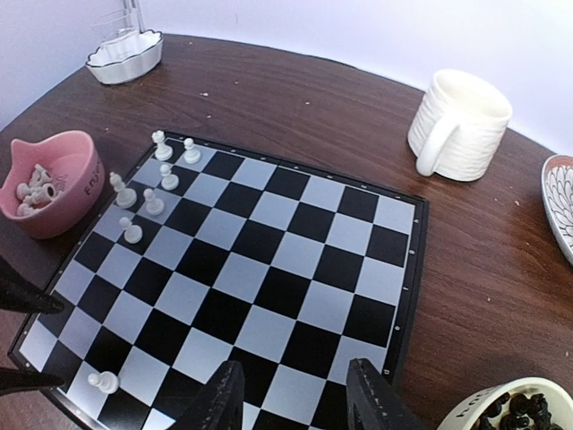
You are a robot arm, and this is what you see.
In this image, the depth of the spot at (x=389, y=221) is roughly 243 mm.
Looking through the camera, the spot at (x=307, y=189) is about 261 mm away.
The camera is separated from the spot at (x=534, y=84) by 321 mm.
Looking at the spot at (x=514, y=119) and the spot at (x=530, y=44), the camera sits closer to the spot at (x=530, y=44).
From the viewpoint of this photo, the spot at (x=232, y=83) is 399 mm away.
